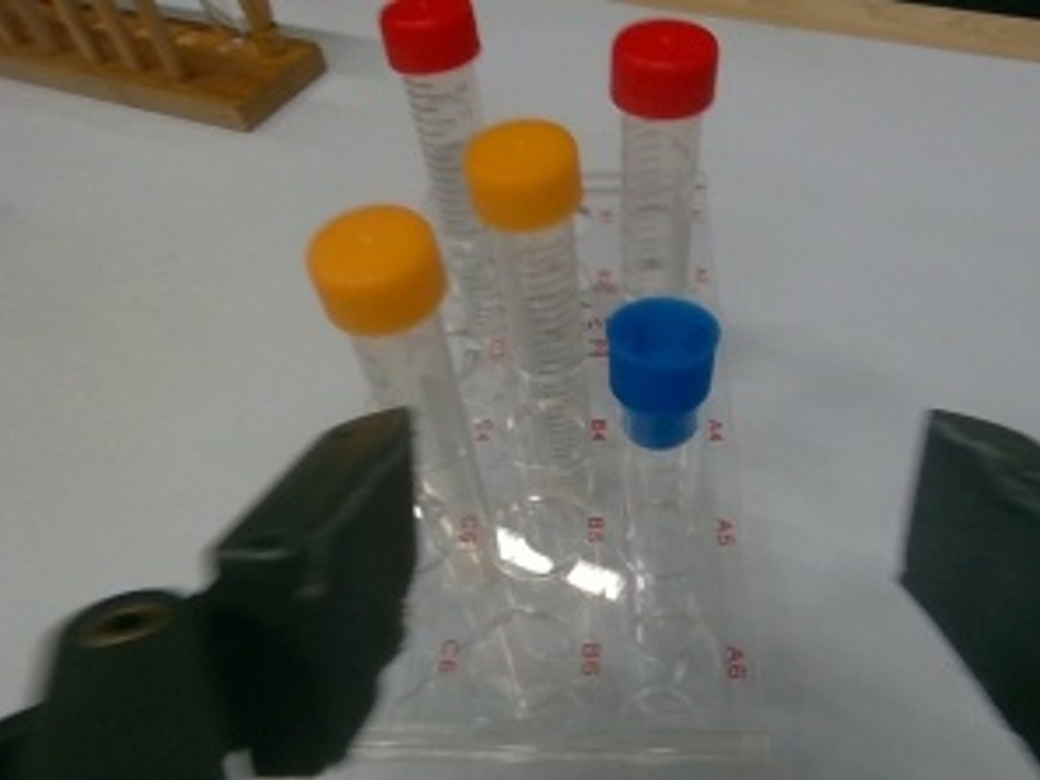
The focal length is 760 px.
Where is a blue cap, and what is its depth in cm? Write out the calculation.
Location: (663, 327)
Edges: (663, 299), (663, 449)
Span in pixels = 449 − 299 = 150 px
Physical span ≈ 2.3 cm
Depth = focal length × physical span ÷ span in pixels = 760 × 2.3 ÷ 150 = 11.7 cm
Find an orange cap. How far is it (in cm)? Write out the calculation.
Location: (372, 253)
Edges: (357, 209), (397, 329)
Span in pixels = √((397 − 357)² + (329 − 209)²) = 126 px
Physical span ≈ 2.1 cm
Depth = focal length × physical span ÷ span in pixels = 760 × 2.1 ÷ 126 = 12.7 cm
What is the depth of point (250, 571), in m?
0.065
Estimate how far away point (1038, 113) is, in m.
0.349
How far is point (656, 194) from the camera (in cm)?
16.4
